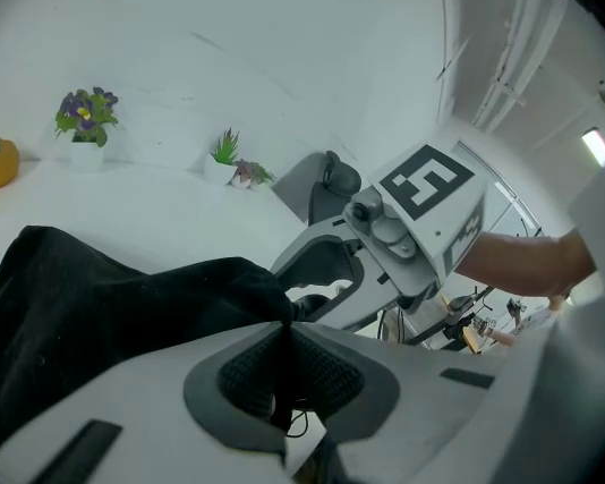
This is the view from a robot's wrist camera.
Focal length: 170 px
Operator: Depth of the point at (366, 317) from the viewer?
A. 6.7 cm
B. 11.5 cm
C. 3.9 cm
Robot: B
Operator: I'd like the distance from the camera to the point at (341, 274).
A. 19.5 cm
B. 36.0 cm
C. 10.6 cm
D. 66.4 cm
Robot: A
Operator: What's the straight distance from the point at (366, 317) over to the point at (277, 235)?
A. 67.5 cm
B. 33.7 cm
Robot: B
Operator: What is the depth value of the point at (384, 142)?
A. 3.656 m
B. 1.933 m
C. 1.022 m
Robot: C
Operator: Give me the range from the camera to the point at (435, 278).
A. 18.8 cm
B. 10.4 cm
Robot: B
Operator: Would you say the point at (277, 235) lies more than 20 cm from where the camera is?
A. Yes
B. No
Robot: A
